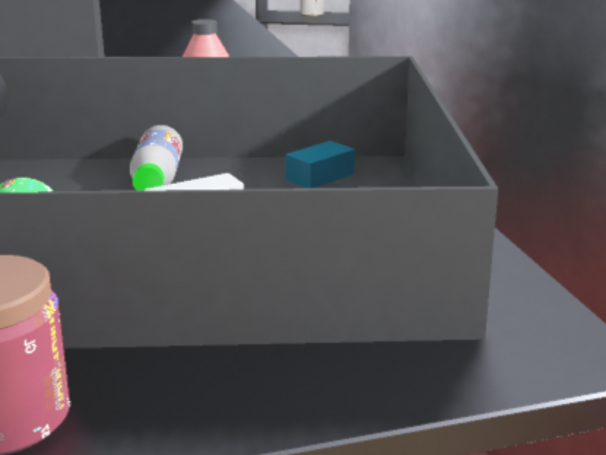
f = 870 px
Where along the depth axis is the point at column 554, row 44, counting from the camera? Reply in plain English.
Answer: Measured from the camera, the point at column 554, row 44 is 50.6 inches away.
Depth estimate for the point at column 282, row 194, please. Reply in plain English.
Answer: The camera depth at the point at column 282, row 194 is 23.3 inches.
Taking depth into account, what's the distance between the point at column 589, row 10 and the block at column 320, row 165? Reply in plain English.
Answer: The segment joining the point at column 589, row 10 and the block at column 320, row 165 has a length of 20.9 inches.
